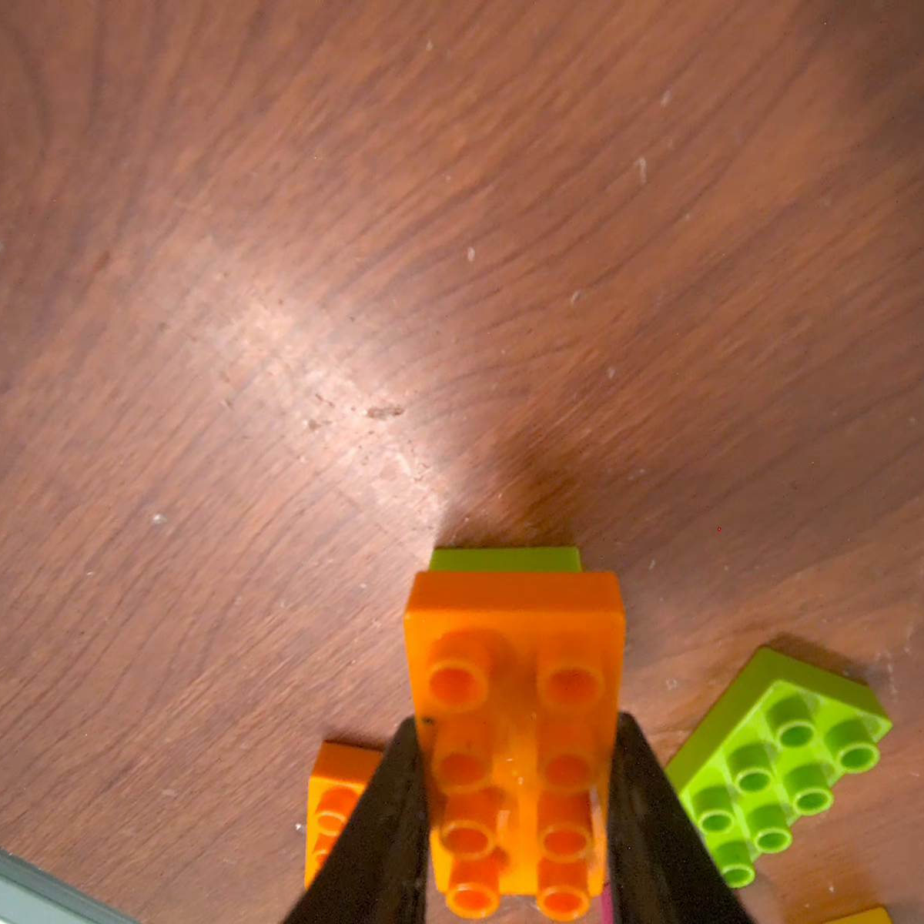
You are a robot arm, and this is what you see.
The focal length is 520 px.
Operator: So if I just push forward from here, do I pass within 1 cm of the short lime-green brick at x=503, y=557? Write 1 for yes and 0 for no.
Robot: 0
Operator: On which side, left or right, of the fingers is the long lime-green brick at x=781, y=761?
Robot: right
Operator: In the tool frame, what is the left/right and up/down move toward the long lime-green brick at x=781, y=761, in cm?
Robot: right by 6.0 cm, down by 2.8 cm
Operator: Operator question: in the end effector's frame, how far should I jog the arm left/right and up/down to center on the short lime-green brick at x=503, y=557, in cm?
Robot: left by 0.6 cm, up by 2.0 cm
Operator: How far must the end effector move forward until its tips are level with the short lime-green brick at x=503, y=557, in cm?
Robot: about 2.7 cm
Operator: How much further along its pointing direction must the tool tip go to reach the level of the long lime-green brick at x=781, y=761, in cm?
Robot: about 1.8 cm
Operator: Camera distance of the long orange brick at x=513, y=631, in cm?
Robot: about 7.9 cm
